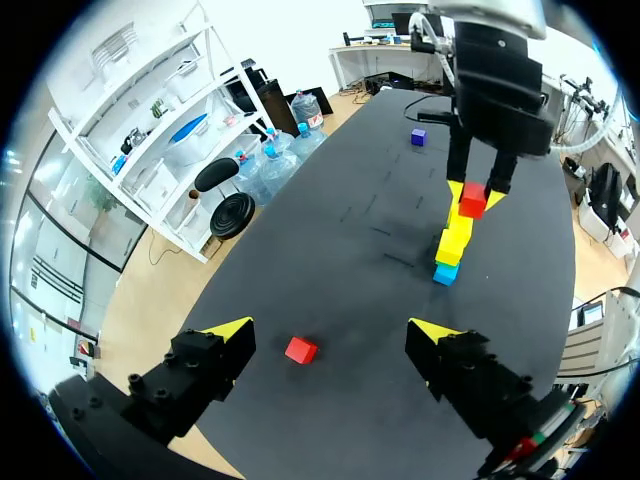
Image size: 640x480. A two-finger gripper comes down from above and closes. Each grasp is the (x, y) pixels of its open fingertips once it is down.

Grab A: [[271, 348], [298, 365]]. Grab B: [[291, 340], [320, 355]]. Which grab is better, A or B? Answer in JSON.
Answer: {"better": "B", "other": "finger_hits_object"}

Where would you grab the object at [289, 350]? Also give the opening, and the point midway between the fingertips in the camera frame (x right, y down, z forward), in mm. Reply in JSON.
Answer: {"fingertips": [[296, 365], [312, 335]], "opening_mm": 53, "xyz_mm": [-37, 155, 278]}

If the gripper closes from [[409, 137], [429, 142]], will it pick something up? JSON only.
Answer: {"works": true}

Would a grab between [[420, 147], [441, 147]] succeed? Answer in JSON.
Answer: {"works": false, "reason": "slips"}

